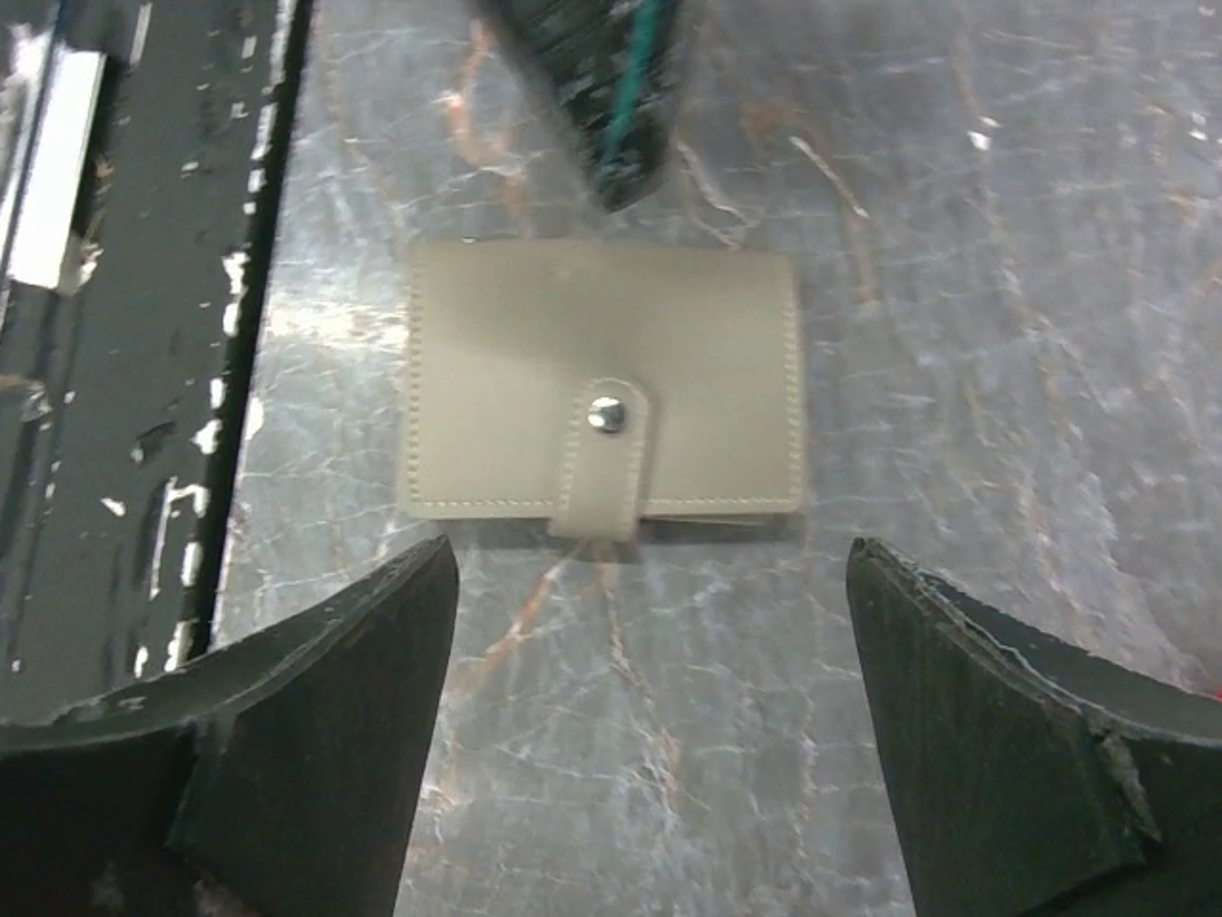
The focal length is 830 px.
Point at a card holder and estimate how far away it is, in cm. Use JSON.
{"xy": [604, 383], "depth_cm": 23.5}
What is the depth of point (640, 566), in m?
0.229
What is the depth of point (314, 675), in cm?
8.8
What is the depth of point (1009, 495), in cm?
24.6
